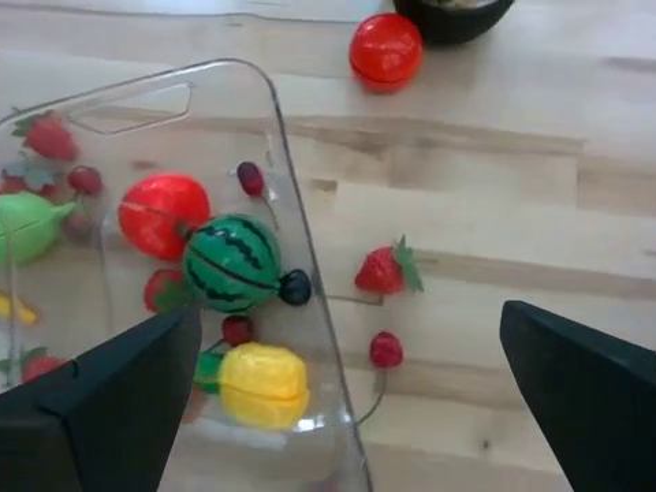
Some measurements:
If you reflected this image in a mirror held along its bottom edge, would the reflection show the cherry located at 85,178 to the right or left of the striped watermelon?
Options: left | right
Answer: left
In the camera's view, which way would the cherry located at 85,178 need to slide to line up with the striped watermelon: left or right?
Options: left | right
Answer: right
If a level laser beam moves downward across the image from its top, which of the striped watermelon or the cherry located at 85,178 does it cross first?
Options: the striped watermelon | the cherry
Answer: the cherry
